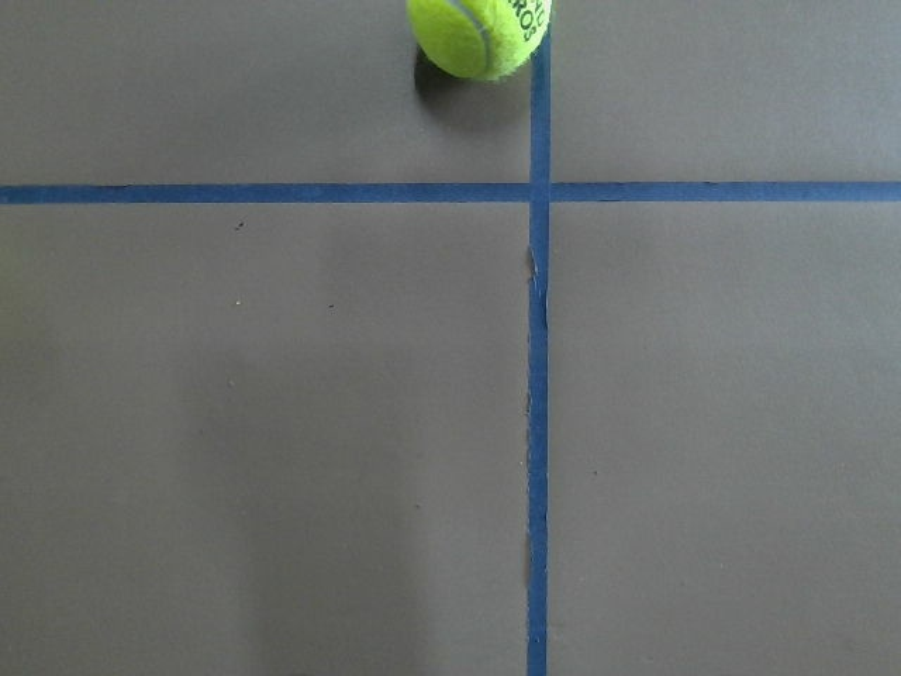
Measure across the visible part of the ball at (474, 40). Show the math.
Real size ≈ 5.9 cm
Edge pixels: (416, 40), (541, 40)
Apparent size = 541 - 416 = 125 px
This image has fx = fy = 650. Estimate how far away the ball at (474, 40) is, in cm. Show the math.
Depth = focal length * real size / apparent size = 650 * 5.9 / 125 = 30.7 cm
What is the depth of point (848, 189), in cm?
33.8
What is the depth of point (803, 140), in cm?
33.9
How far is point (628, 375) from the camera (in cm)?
34.2
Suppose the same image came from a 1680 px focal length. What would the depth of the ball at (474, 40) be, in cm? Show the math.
Depth = focal length * real size / apparent size = 1680 * 5.9 / 125 = 79.3 cm
